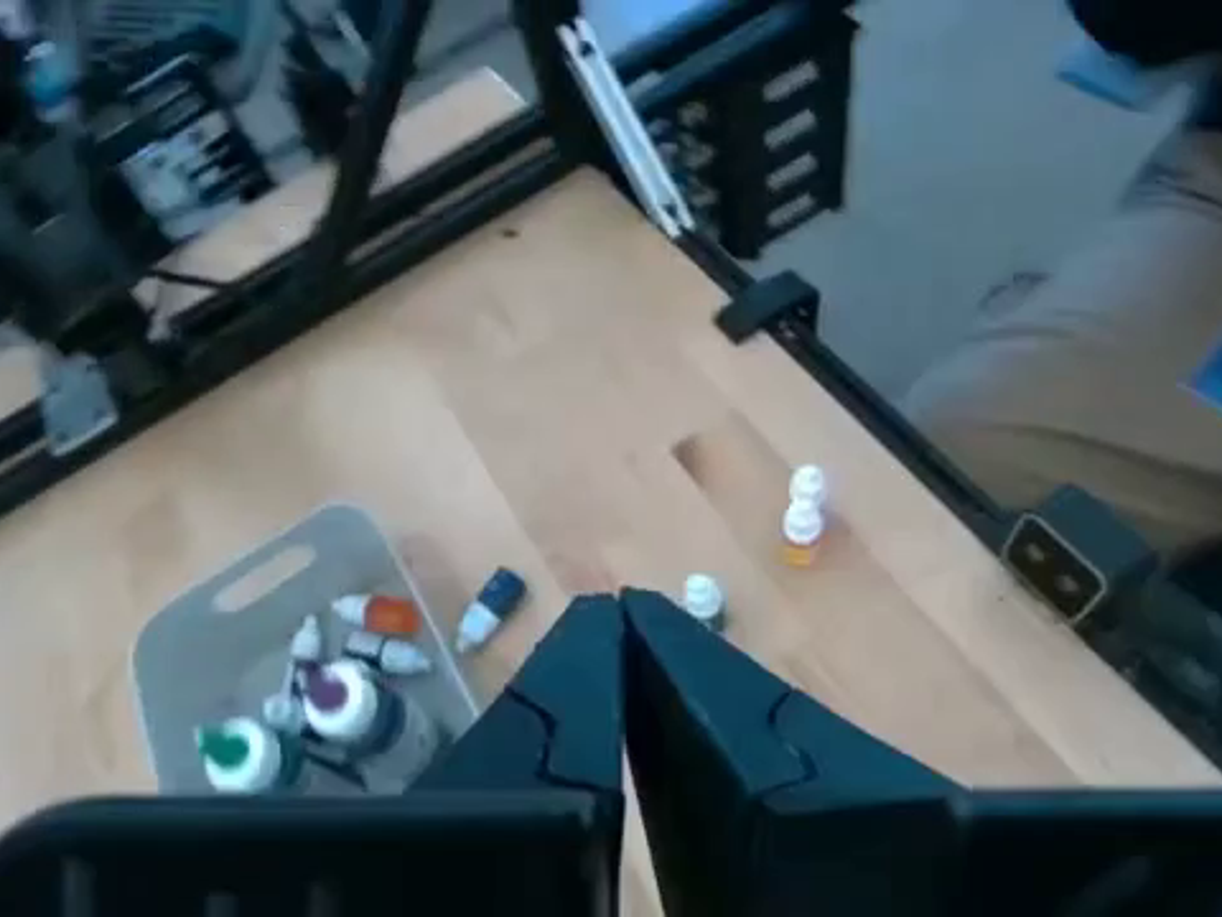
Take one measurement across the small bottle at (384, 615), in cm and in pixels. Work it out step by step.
Physical size ≈ 4.7 cm
Edges: (336, 612), (418, 618)
Size in the image = sqrt((418 - 336)^2 + (618 - 612)^2) = 82 px
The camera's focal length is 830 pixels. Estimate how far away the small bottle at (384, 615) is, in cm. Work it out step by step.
Distance from the camera = focal length * physical size / size in the image = 830 * 4.7 / 82 = 47.6 cm
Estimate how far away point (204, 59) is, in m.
0.334
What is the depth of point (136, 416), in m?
0.590
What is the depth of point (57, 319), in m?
0.338
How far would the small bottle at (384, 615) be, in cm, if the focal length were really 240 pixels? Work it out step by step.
Distance from the camera = focal length * physical size / size in the image = 240 * 4.7 / 82 = 13.8 cm
